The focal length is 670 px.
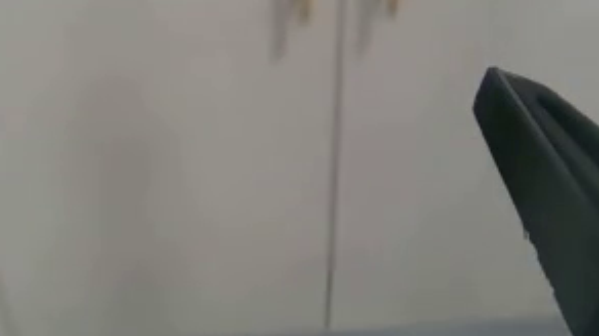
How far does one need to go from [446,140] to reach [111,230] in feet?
1.190

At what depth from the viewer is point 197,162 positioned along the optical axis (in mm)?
678

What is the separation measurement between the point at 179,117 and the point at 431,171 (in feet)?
0.921

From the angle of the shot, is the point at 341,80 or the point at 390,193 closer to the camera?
the point at 341,80

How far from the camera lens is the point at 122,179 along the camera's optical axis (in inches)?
26.32

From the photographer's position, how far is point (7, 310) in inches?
28.83

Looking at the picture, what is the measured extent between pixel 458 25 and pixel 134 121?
31.9 centimetres

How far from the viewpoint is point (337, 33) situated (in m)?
0.629

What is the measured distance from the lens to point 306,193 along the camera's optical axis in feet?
2.405

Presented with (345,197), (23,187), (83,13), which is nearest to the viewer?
(83,13)

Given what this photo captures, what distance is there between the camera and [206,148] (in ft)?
2.199

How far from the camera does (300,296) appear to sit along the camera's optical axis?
0.821 m

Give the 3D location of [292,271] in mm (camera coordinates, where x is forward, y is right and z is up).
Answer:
(793, -12, -118)

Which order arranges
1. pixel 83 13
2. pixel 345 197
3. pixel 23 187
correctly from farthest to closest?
pixel 345 197 > pixel 23 187 > pixel 83 13

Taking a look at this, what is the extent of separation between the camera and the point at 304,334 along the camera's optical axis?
33.81 inches

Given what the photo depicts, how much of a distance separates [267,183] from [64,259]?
0.235 metres

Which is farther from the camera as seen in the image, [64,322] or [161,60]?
[64,322]

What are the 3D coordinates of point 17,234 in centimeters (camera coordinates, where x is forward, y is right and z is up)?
(67.8, -29.7, -7.1)

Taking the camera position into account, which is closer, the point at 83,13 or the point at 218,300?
the point at 83,13

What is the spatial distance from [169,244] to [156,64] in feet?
0.719

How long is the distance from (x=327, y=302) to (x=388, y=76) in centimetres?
30.4

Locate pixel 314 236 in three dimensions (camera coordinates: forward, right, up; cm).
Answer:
(77.1, 1.3, -7.5)

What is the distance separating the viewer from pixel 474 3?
2.113 feet
